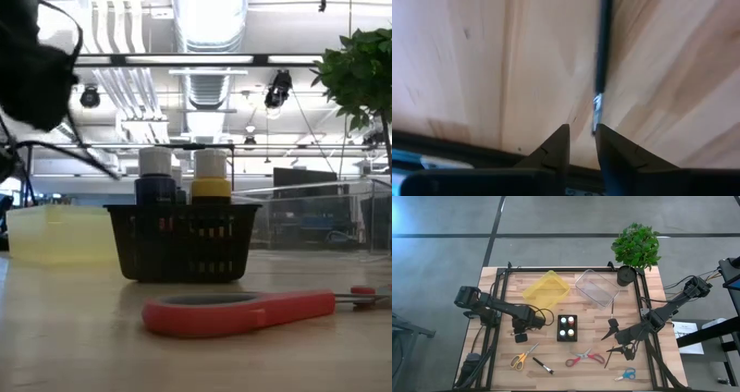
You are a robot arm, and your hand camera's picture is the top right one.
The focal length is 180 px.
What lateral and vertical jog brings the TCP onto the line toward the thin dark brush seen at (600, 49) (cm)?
Right: 1.0 centimetres, up: 4.8 centimetres.
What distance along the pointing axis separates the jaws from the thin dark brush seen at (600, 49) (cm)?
1.4 centimetres.
